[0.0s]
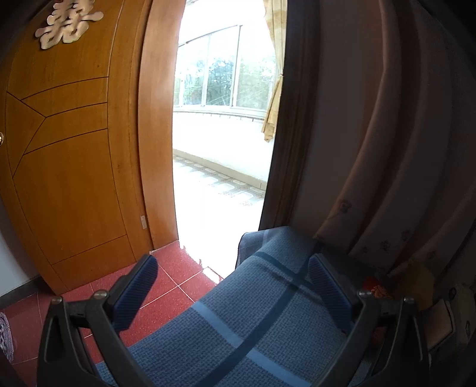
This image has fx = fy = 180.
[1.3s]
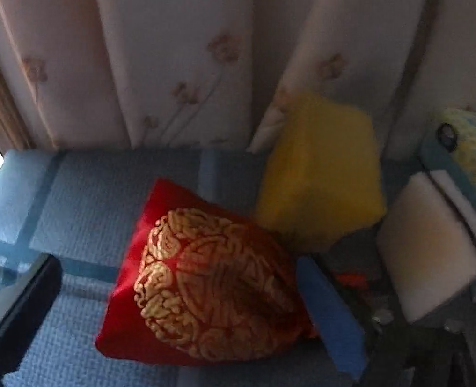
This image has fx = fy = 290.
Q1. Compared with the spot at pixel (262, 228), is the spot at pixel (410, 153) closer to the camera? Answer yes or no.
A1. No

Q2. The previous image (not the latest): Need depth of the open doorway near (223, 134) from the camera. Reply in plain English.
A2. Seen from the camera, the open doorway near (223, 134) lies at a depth of 99.8in.

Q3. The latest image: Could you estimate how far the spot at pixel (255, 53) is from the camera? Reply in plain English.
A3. The distance from the camera to the spot at pixel (255, 53) is 5.6in.

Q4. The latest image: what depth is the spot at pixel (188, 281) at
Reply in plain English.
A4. Relative to the camera, the spot at pixel (188, 281) sits at a depth of 3.8in.

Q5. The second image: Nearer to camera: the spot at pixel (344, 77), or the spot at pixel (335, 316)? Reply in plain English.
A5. For the spot at pixel (344, 77) versus the spot at pixel (335, 316), closer to the camera is the spot at pixel (335, 316).

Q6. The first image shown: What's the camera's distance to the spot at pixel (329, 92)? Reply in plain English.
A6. In camera coordinates, the spot at pixel (329, 92) has a depth of 7.9in.

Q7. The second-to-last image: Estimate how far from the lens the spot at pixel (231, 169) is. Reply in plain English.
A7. Seen from the camera, the spot at pixel (231, 169) lies at a depth of 103.9in.

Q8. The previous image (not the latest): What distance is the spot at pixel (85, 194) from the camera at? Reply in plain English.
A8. The camera is separated from the spot at pixel (85, 194) by 26.1in.

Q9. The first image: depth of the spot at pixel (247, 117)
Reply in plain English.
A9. The depth of the spot at pixel (247, 117) is 87.1in.

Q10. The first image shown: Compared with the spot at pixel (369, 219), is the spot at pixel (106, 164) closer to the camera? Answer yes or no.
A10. No

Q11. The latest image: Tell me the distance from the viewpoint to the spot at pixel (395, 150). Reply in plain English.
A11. The range from the camera to the spot at pixel (395, 150) is 8.2in.

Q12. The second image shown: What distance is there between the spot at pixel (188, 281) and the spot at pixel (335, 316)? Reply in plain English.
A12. Measured point to point, the spot at pixel (188, 281) and the spot at pixel (335, 316) are 2.0in apart.

